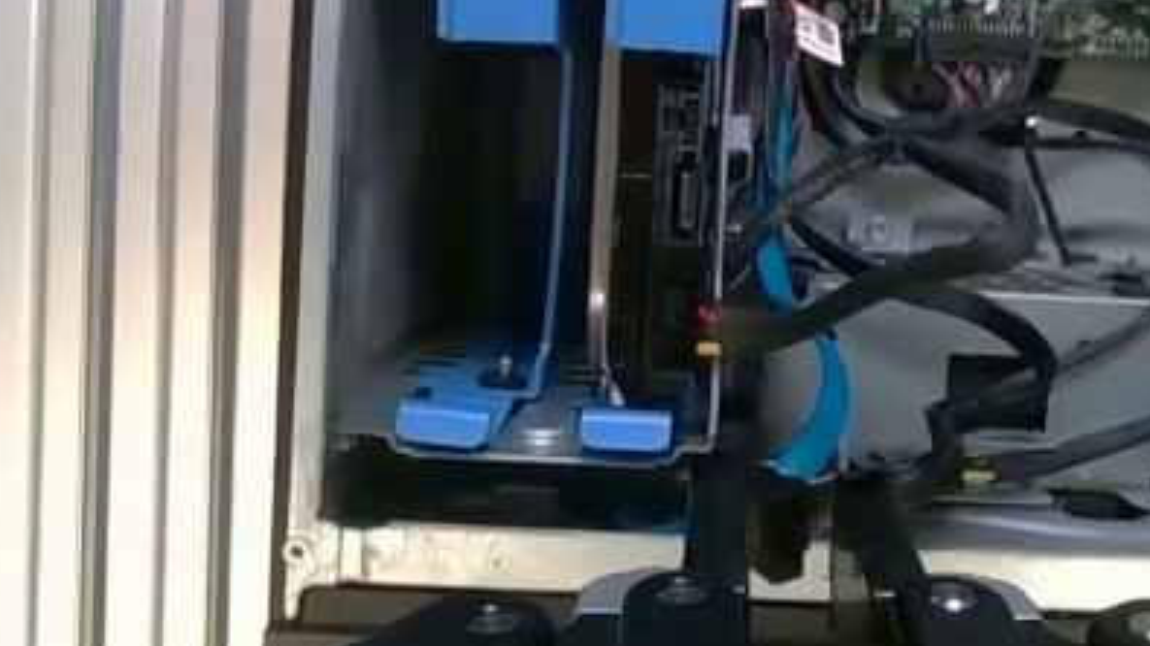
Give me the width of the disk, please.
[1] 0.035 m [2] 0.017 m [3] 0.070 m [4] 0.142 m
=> 2
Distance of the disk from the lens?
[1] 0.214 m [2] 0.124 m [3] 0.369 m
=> 1
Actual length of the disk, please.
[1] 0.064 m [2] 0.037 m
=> 1
